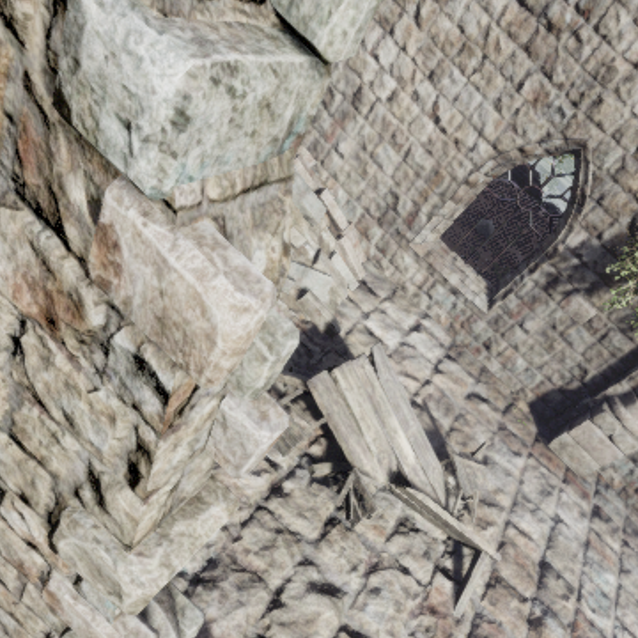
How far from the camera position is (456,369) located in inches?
444

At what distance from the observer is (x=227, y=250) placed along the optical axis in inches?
66.1

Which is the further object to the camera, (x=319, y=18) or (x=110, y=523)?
(x=110, y=523)

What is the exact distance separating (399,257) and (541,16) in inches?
177

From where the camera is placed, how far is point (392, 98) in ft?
36.0

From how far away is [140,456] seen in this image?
2.17 meters

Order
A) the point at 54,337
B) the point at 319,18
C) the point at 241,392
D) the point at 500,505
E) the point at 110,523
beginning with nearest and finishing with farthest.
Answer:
the point at 319,18, the point at 54,337, the point at 241,392, the point at 110,523, the point at 500,505

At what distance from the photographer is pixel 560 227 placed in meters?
10.5

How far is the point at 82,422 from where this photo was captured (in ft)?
7.41

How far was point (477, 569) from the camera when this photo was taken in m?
7.54

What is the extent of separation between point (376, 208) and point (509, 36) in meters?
3.56

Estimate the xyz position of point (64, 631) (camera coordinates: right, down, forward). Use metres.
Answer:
(-1.65, 2.02, 3.39)

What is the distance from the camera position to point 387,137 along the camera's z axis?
11.2m

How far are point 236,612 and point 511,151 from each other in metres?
8.56

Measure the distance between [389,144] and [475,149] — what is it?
1625 millimetres

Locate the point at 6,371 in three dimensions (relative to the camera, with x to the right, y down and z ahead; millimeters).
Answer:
(-1297, 231, 2356)

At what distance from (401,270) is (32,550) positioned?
9867 mm

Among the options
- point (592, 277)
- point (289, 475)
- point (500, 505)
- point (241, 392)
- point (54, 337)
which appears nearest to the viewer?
point (54, 337)

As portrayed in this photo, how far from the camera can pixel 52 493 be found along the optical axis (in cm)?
265

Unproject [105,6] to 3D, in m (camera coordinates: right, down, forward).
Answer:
(-0.47, -0.67, 1.39)

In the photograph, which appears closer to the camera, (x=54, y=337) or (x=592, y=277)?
(x=54, y=337)

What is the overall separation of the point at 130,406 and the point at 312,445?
611cm

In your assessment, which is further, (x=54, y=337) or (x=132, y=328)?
(x=54, y=337)
